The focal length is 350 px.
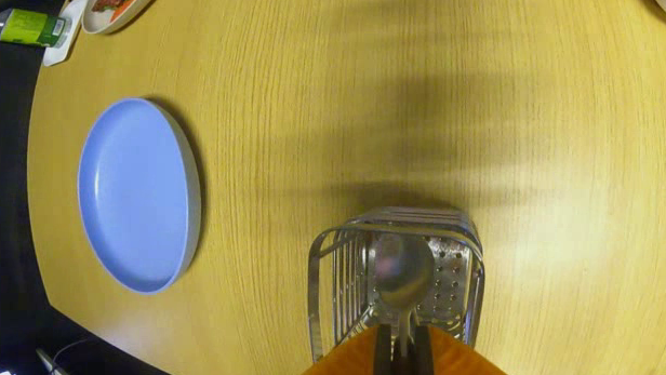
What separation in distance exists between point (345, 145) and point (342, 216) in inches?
2.37

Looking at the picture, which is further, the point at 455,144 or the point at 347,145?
the point at 347,145

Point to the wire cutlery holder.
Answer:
[356,283]

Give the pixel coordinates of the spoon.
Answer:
(403, 272)

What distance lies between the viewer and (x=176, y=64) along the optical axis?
324 millimetres

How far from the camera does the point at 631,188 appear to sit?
18.0cm

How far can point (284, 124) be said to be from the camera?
27.7cm

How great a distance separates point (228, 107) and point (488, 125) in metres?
0.21

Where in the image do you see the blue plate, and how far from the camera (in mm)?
[140,193], 335 mm

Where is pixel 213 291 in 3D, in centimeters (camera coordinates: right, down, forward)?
(-12.0, 11.2, 31.7)

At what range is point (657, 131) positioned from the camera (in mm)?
169

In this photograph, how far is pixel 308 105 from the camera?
0.27 m

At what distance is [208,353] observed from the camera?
33.6cm

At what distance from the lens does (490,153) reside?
22.0 cm

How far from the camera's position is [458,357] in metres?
0.11

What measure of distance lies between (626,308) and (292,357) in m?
0.29

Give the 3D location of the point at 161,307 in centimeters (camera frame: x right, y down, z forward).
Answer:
(-20.5, 15.2, 35.4)

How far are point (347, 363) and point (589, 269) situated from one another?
0.19 meters

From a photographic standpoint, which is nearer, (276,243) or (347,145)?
(347,145)

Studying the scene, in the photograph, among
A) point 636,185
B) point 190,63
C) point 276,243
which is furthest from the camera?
point 190,63
